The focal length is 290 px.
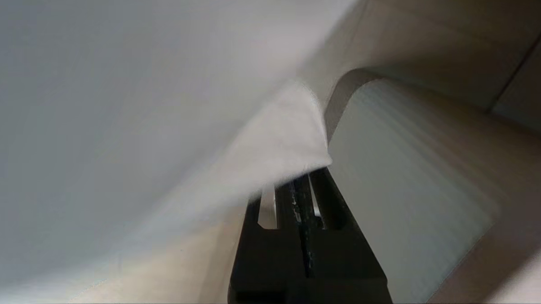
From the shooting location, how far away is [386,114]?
41.6 centimetres

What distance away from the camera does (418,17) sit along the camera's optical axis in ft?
1.798

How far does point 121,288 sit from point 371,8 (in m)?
0.960

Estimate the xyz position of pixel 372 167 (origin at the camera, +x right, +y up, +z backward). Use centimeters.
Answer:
(14.7, -2.2, -41.7)

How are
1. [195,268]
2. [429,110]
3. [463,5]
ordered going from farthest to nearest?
[195,268] → [463,5] → [429,110]

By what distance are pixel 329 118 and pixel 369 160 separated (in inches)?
7.79

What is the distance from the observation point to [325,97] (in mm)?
619

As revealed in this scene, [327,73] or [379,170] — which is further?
[327,73]

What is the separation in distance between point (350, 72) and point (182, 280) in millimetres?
728

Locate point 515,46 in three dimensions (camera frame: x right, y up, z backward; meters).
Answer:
(0.490, 0.210, -0.583)

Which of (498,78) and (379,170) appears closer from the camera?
(379,170)

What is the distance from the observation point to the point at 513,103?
623mm

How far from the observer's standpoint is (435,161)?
1.035ft

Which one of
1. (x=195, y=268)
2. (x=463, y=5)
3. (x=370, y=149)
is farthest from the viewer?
(x=195, y=268)

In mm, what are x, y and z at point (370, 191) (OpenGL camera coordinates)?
(141, -57, -409)

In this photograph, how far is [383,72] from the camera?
59.4 centimetres

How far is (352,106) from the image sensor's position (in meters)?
0.513

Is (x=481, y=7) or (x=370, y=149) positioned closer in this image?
(x=370, y=149)

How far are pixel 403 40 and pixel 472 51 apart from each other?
151 mm

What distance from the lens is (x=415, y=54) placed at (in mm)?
583

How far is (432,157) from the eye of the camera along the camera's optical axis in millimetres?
321

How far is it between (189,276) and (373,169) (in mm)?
660

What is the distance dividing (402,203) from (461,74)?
426 millimetres
